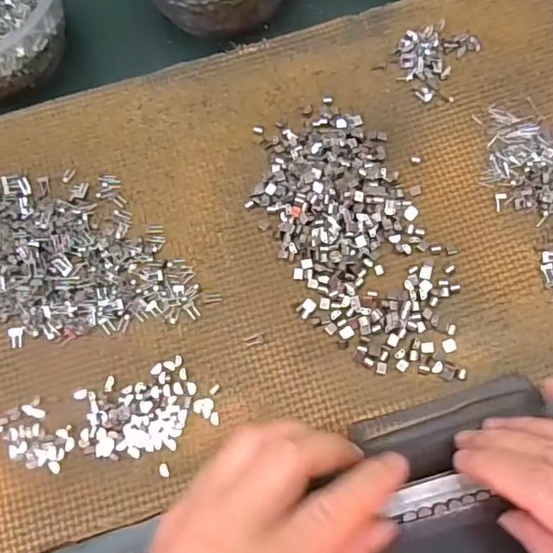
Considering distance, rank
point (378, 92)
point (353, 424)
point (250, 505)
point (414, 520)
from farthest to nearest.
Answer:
point (378, 92)
point (353, 424)
point (414, 520)
point (250, 505)

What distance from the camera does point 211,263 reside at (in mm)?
323

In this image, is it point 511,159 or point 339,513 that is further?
point 511,159

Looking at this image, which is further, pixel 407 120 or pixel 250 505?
pixel 407 120

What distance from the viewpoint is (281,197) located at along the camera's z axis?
32.6 centimetres

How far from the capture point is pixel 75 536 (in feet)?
0.926

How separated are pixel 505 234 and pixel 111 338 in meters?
0.235

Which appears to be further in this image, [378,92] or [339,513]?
[378,92]

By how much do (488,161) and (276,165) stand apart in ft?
0.424

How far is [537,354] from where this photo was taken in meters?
0.292

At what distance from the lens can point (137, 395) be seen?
300mm

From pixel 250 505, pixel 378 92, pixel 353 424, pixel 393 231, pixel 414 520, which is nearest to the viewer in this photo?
pixel 250 505

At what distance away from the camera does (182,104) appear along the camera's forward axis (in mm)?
359

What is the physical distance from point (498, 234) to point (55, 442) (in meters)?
0.273

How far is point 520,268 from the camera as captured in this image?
0.307 metres

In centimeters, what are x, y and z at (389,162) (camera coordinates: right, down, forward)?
(7.0, -7.0, 33.3)

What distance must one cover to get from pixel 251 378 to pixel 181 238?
0.094 metres

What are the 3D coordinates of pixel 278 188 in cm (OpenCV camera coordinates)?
(0.2, -5.2, 32.7)

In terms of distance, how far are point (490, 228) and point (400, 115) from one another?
9.2 centimetres

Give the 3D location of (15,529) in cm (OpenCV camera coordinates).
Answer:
(-13.4, 13.1, 28.4)

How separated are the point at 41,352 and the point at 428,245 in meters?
0.229

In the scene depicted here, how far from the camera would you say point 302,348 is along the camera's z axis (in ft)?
0.990

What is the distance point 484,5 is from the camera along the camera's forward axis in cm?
36.2
